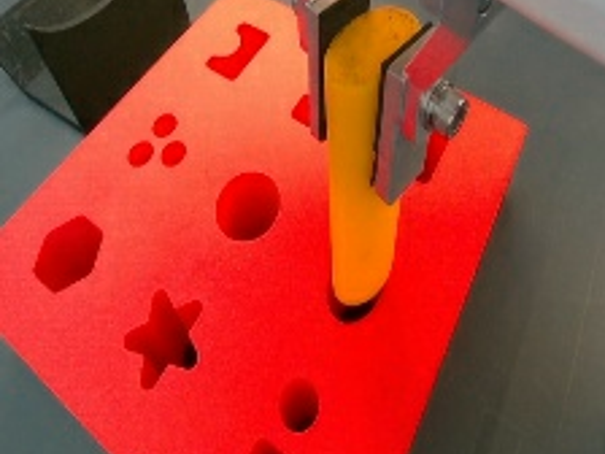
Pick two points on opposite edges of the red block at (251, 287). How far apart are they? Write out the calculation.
Physical size ~ 22.6 cm
Edge pixels: (44, 186), (432, 375)
Apparent size = sqrt((432 - 44)**2 + (375 - 186)**2) = 432 px
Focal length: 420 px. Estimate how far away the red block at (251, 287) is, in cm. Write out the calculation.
Distance = focal length * physical size / apparent size = 420 * 22.6 / 432 = 22.0 cm
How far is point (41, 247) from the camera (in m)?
0.22
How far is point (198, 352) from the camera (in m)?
0.20
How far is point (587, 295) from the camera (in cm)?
25.5
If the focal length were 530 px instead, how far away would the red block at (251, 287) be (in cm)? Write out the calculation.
Distance = focal length * physical size / apparent size = 530 * 22.6 / 432 = 27.7 cm
